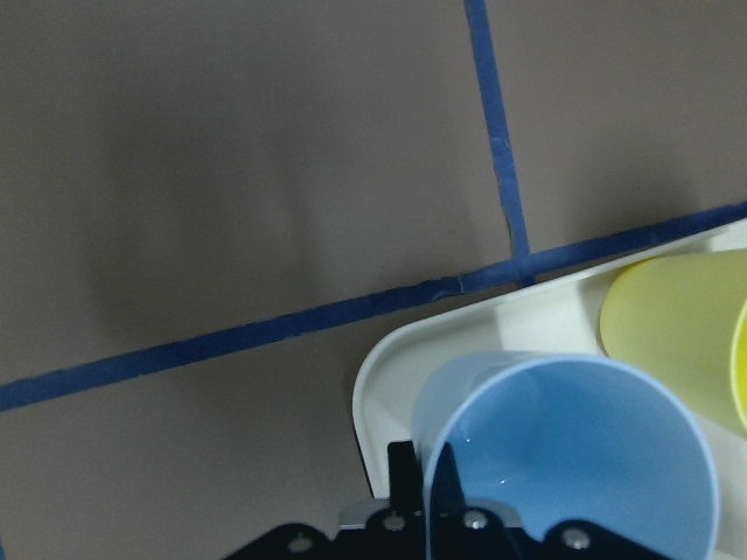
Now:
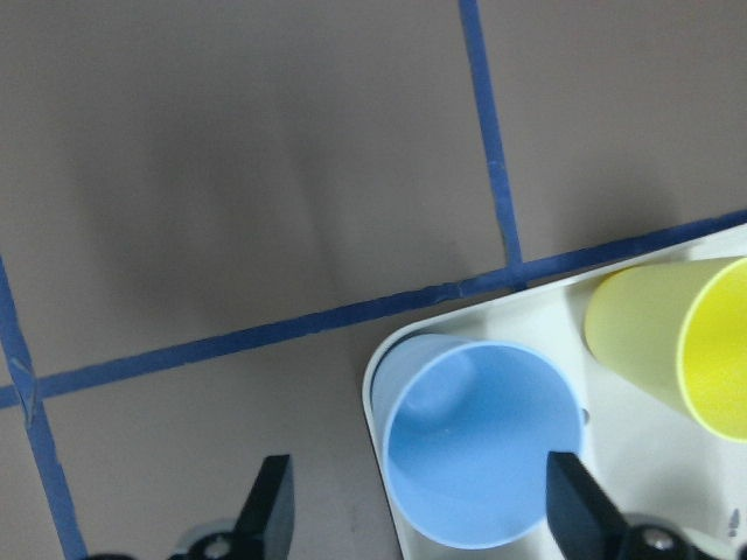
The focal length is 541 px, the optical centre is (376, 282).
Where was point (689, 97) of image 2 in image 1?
[708, 69]
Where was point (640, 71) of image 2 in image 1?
[656, 40]
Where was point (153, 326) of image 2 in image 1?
[100, 331]
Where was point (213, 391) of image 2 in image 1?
[173, 408]
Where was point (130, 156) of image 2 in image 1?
[69, 129]
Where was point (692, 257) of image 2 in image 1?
[714, 247]
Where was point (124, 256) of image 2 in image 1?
[63, 248]
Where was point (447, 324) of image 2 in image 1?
[447, 325]
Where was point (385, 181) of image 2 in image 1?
[374, 160]
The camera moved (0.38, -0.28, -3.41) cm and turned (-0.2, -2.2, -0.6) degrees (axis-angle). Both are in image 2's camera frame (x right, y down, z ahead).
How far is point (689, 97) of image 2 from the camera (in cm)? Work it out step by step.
In image 1: (708, 69)
Lens distortion: small
Without the rotation = (708, 69) rotated by (0.2, 2.2, 0.6) degrees = (740, 65)
Shift in x = 740 - 689 = 51 px
Pixels from centre = 740 - 376 = 364 px
Depth = (focal length · move right - pixels from centre · move ahead) / shift = (541 · 0.38 - 364 · (-3.41)) / 51 = (205.58 - (-1241.24)) / 51 = 1446.82 / 51 = 28.4 cm
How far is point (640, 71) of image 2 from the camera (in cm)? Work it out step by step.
In image 1: (656, 40)
Lens distortion: small
Without the rotation = (656, 40) rotated by (0.2, 2.2, 0.6) degrees = (686, 36)
Shift in x = 686 - 640 = 46 px
Pixels from centre = 686 - 376 = 310 px
Depth = (focal length · move right - pixels from centre · move ahead) / shift = (541 · 0.38 - 310 · (-3.41)) / 46 = (205.58 - (-1057.1)) / 46 = 1262.68 / 46 = 27.4 cm
